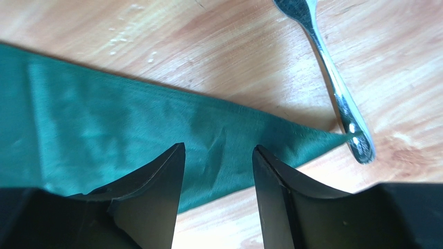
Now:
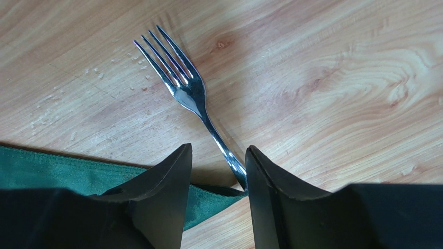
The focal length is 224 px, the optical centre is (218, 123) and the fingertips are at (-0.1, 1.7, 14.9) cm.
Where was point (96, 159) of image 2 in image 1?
[173, 87]
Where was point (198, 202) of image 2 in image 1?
[293, 142]
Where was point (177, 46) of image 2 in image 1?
out of view
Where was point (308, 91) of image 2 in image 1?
out of view
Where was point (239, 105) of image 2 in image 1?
[358, 15]
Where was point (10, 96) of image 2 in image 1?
[94, 6]
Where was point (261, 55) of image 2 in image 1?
out of view
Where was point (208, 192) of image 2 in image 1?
[307, 128]
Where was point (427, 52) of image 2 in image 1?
out of view
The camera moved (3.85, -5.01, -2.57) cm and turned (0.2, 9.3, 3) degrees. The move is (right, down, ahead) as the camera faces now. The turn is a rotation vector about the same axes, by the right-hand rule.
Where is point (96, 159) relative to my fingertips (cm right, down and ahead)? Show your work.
Match in image 1: (173, 87)
Lens distortion: small
Without the rotation = (173, 87) rotated by (-0.2, -9.3, -3) degrees = (132, 90)
Disparity in y = 90 - 159 = -69 px
Pixels from centre = 90 - 123 = -33 px
Depth = (focal length × move down - pixels from centre × move ahead) / disparity = (224 × (-5.01) - (-33) × (-2.57)) / (-69) = (-1122.24 - 84.81) / (-69) = -1207.05 / (-69) = 17.5 cm
Right of the camera = (x - centre x) × depth / focal length = (96 - 218) × 17.5 / 224 = -9.5 cm
Down from the camera = (y - centre y) × depth / focal length = (159 - 123) × 17.5 / 224 = 2.8 cm
From the fingertips = (right, down, depth) - fingertips = (-9.5, 2.8, 17.5) - (-0.1, 1.7, 14.9) = (-9.4, 1.1, 2.6) cm
Is that point where the fingertips would close? no
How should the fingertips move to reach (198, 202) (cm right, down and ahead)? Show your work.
Match in image 1: (293, 142)
Lens distortion: small
Without the rotation = (293, 142) rotated by (-0.2, -9.3, -3) degrees = (255, 139)
Disparity in y = 139 - 202 = -63 px
Pixels from centre = 139 - 123 = 16 px
Depth = (focal length × move down - pixels from centre × move ahead) / disparity = (224 × (-5.01) - 16 × (-2.57)) / (-63) = (-1122.24 - (-41.12)) / (-63) = -1081.12 / (-63) = 17.2 cm
Right of the camera = (x - centre x) × depth / focal length = (198 - 218) × 17.2 / 224 = -1.5 cm
Down from the camera = (y - centre y) × depth / focal length = (202 - 123) × 17.2 / 224 = 6.1 cm
From the fingertips = (right, down, depth) - fingertips = (-1.5, 6.1, 17.2) - (-0.1, 1.7, 14.9) = (-1.4, 4.4, 2.3) cm
Is that point where the fingertips would close? no
